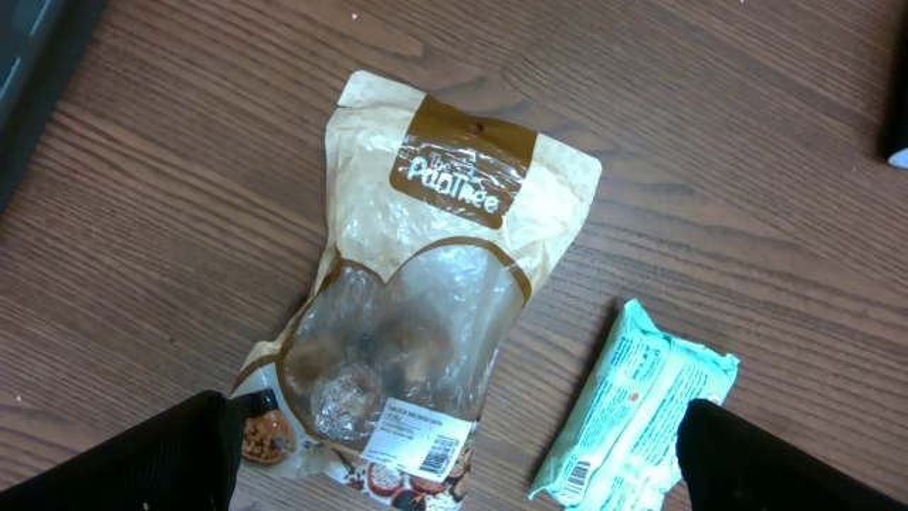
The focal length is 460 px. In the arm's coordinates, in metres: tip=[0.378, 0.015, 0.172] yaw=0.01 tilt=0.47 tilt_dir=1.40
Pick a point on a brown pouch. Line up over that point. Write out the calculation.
Brown pouch: pixel (426, 284)
Spot straight below the gripper: (427, 322)
Gap right in the image ≈ -0.001 m
Gap up in the image ≈ 0.020 m
Image right, in the arm's axes = (cos(yaw), sin(yaw)) = (cos(0.01), sin(0.01)) = (1.000, 0.010)
Image up, in the arm's axes = (-sin(yaw), cos(yaw)) = (-0.010, 1.000)
Move = gap right · image right + gap up · image up = -0.001 · (1.000, 0.010) + 0.020 · (-0.010, 1.000) = (-0.001, 0.020) m
Target = tip + move = (0.378, 0.015) + (-0.001, 0.020) = (0.377, 0.035) m
Distance to move = √((-0.001)² + 0.020²) = 0.02002 m
Already lined up (within 0.02 m)? 0.02002 ≥ 0.02, so no
